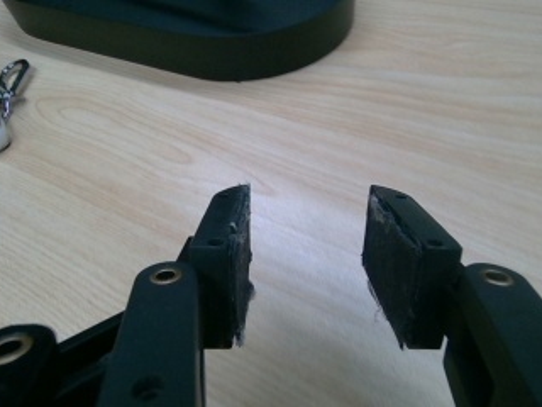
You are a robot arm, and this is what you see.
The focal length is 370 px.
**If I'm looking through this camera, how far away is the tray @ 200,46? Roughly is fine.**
It's roughly 21 cm from the lens.

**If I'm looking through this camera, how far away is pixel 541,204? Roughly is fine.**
It's roughly 16 cm from the lens.

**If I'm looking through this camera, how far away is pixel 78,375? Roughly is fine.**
It's roughly 6 cm from the lens.

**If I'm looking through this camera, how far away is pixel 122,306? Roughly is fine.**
It's roughly 15 cm from the lens.

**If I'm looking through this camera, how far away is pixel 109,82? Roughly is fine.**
It's roughly 24 cm from the lens.

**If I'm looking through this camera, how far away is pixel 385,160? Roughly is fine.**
It's roughly 18 cm from the lens.

